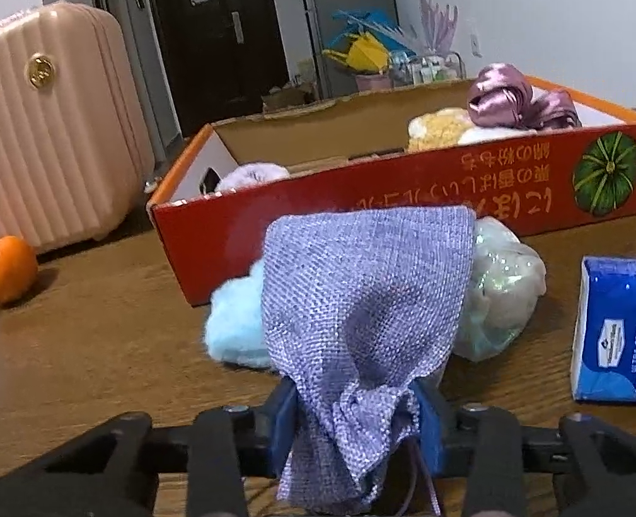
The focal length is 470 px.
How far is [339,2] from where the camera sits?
8.487ft

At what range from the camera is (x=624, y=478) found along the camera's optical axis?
0.06 metres

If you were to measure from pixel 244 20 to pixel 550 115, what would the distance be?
4474mm

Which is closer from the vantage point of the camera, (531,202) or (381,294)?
(381,294)

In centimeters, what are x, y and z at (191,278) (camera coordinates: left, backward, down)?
(7.8, -28.2, 1.2)

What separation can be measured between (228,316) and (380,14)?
2.50 m

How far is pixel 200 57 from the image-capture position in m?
4.25

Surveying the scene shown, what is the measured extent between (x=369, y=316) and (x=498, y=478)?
91 millimetres

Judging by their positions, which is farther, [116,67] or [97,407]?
[116,67]

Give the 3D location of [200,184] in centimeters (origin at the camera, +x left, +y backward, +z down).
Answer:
(8.9, -34.8, -5.6)

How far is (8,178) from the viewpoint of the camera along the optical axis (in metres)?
0.38

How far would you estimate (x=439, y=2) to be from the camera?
1.88 m

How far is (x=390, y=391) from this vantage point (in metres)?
0.14

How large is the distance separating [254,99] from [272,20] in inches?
32.35

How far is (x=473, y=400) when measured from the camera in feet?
0.60

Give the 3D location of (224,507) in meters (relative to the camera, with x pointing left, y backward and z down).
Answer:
(0.015, -0.065, 0.038)

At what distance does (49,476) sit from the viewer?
64mm

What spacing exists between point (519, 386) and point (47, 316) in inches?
13.06

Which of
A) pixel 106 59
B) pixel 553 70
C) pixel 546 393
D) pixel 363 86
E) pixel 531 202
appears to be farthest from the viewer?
pixel 363 86

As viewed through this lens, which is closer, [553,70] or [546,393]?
[546,393]

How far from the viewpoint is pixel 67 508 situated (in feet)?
0.19

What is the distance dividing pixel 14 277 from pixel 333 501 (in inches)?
13.90

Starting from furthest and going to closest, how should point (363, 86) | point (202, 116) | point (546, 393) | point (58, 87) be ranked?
point (202, 116) > point (363, 86) > point (58, 87) > point (546, 393)
